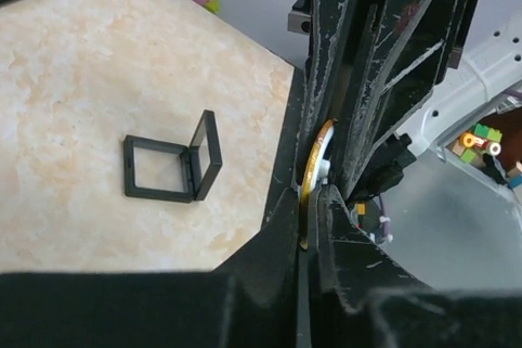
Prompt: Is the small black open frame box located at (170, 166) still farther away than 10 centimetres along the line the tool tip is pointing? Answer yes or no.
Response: Yes.

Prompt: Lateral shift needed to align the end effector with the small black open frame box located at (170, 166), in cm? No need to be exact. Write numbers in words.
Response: Fifteen centimetres to the left.

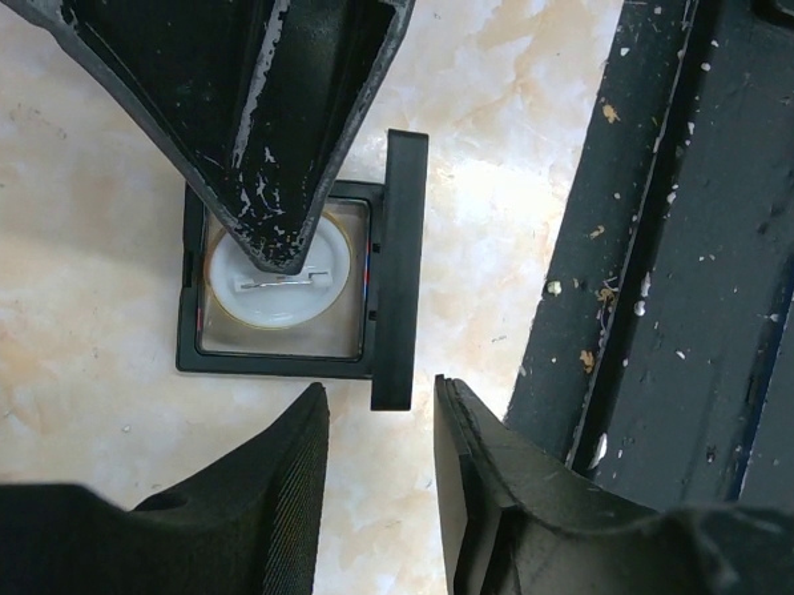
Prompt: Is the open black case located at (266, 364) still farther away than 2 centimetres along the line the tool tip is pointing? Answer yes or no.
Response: Yes.

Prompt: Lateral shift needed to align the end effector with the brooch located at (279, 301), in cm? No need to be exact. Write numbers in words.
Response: Four centimetres to the left.

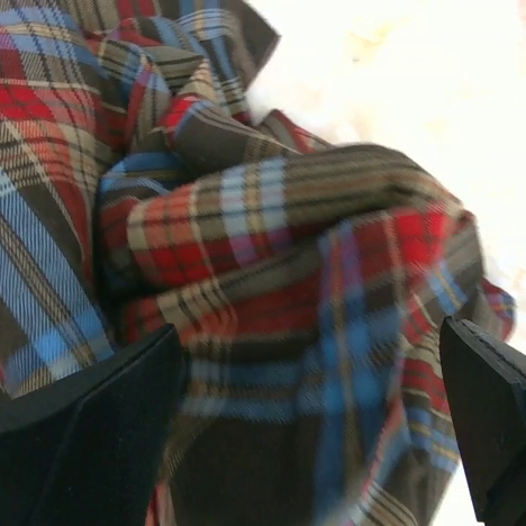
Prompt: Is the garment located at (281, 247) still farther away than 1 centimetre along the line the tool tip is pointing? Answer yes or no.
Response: Yes.

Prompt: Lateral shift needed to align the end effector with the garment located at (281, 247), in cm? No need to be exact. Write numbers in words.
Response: One centimetre to the left.

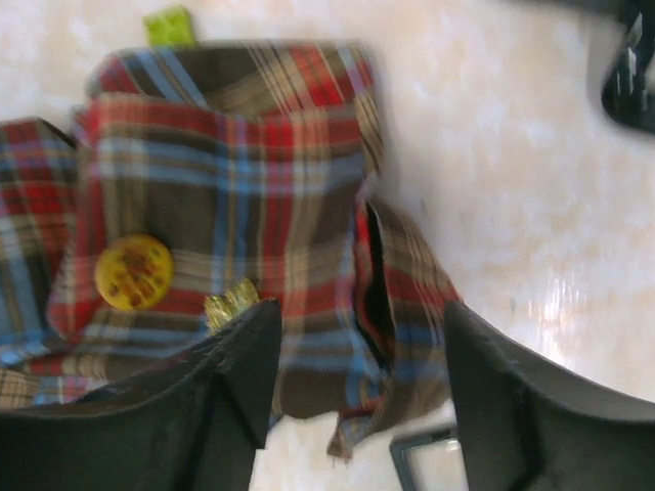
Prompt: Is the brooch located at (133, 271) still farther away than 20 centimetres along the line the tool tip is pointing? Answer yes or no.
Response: No.

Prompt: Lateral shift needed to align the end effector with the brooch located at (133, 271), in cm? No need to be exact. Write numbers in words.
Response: Thirteen centimetres to the left.

